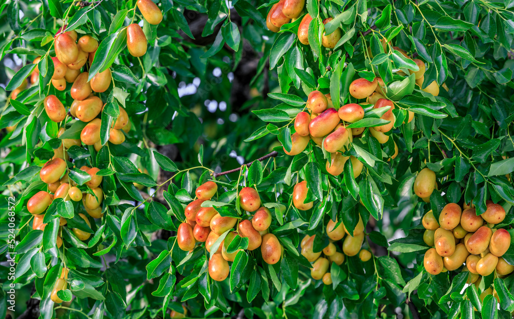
> 1.4 m — is the cluster of jujubes at (220, 224) closer than that to the camera? True or false?
True.
> What's the camera's distance to the brown branch at (246, 164)? Measure in meters. Reply in plain English.
Estimated at 0.766 m.
> At what distance from the camera does the jujube fruit at (136, 40) appear? Measure in meters. Reply in plain English.
Maybe 0.732 m.
> Quick one: depth of the spot at pixel (352, 109)? Measure in meters. Reply in plain English.
I'd estimate 0.620 m.
